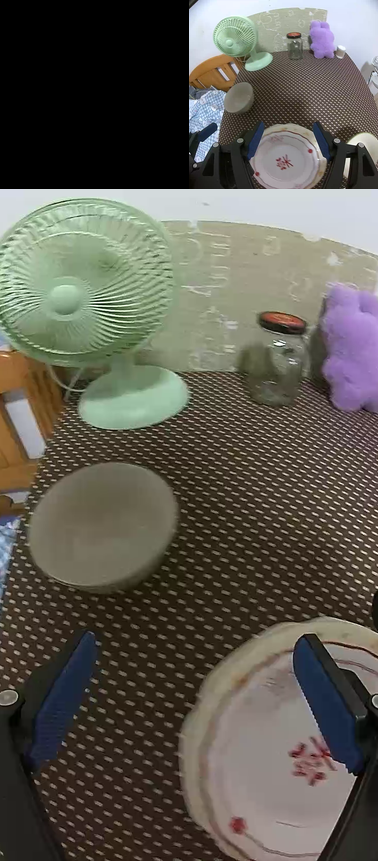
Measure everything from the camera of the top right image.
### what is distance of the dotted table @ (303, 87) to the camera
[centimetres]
34

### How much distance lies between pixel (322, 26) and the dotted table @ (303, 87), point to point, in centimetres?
36

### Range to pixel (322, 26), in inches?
14

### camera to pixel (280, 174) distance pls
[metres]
0.16

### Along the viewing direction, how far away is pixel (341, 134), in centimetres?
22

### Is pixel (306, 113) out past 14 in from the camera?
No

